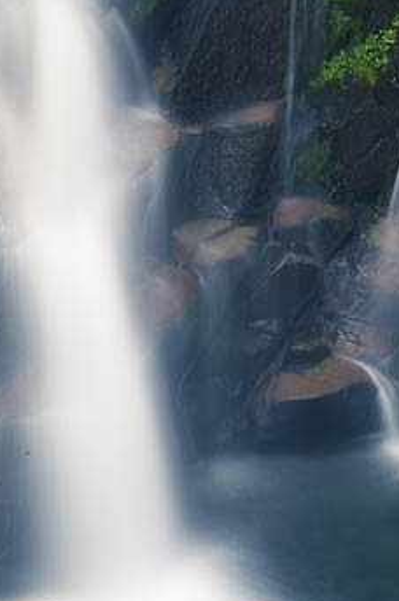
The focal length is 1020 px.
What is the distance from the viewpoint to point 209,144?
9067mm

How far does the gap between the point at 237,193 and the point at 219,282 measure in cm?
83

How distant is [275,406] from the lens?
923 centimetres

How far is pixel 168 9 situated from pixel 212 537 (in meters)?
4.56

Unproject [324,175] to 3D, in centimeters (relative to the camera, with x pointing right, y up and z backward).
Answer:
(116, 116, -934)

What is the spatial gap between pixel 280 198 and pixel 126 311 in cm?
183

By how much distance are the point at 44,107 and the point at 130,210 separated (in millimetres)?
1173

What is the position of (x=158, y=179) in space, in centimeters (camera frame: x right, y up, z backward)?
(-36, 106, -884)

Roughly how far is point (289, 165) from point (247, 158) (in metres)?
0.47

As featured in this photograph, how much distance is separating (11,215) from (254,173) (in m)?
2.22

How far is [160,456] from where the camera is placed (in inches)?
340

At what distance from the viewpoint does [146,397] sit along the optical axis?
869cm

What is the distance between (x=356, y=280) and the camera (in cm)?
953

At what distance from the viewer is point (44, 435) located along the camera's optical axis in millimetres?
8130

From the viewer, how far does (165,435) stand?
344 inches

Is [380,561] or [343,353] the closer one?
[380,561]

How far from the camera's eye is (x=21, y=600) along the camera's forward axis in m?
7.71

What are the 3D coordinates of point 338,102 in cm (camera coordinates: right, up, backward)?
(128, 183, -922)

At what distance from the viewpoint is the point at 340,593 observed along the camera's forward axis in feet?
24.9

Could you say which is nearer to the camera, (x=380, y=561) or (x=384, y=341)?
(x=380, y=561)

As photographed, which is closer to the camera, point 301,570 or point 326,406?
point 301,570
